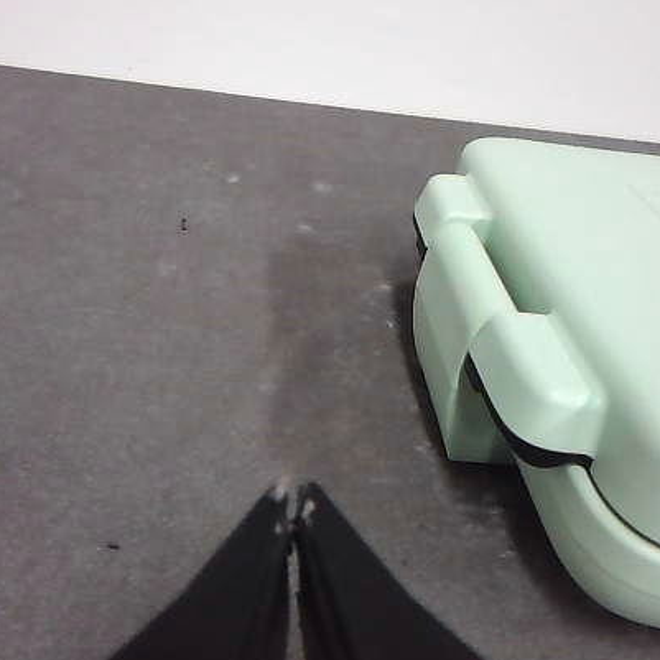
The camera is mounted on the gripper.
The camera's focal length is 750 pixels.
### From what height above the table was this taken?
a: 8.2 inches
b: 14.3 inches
a: 8.2 inches

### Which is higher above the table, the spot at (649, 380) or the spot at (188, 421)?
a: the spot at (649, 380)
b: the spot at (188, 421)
a: the spot at (649, 380)

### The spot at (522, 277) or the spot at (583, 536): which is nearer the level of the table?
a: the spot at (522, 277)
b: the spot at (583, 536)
b: the spot at (583, 536)

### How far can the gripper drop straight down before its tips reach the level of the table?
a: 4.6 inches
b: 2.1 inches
a: 4.6 inches

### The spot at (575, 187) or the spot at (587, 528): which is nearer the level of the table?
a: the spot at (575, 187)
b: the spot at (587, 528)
b: the spot at (587, 528)

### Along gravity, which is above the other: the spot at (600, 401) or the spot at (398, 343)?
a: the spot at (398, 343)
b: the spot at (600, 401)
b: the spot at (600, 401)

